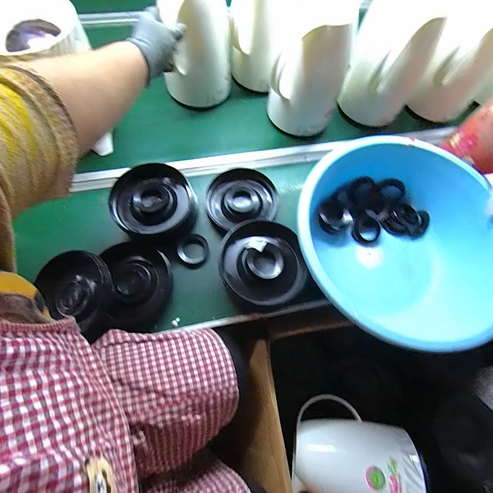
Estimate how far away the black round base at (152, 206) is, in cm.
51.6
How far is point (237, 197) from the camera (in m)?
0.538
